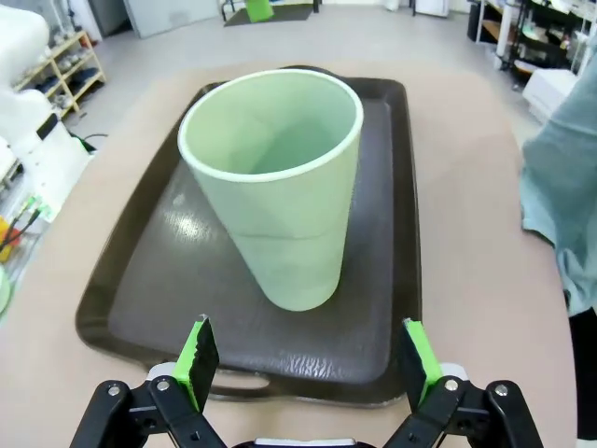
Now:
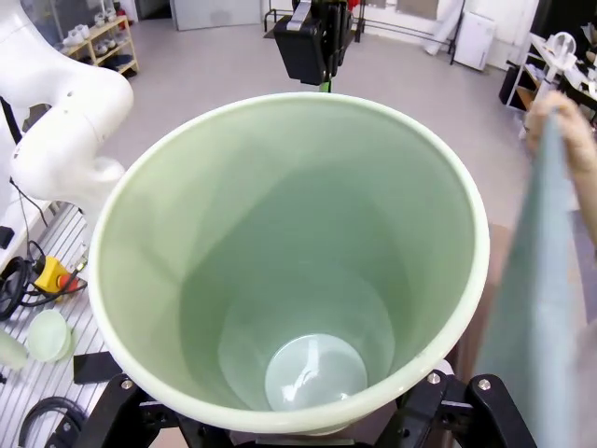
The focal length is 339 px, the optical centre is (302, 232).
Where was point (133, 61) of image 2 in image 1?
[99, 73]
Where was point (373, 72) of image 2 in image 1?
[335, 34]
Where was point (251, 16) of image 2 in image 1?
[208, 11]
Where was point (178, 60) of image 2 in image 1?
[143, 63]
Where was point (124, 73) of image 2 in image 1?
[92, 85]
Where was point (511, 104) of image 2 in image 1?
[481, 39]
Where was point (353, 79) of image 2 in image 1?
[315, 44]
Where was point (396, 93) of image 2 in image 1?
[362, 48]
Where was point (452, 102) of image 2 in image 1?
[420, 47]
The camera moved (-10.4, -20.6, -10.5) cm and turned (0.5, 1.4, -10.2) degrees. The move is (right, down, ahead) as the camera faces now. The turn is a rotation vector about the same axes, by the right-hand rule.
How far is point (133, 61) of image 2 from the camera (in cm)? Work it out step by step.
In image 1: (99, 73)
Lens distortion: too large to triangulate
Depth ≈ 265.9 cm
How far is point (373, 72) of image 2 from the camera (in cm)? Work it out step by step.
In image 1: (335, 34)
Lens distortion: too large to triangulate
Depth ≈ 268.1 cm
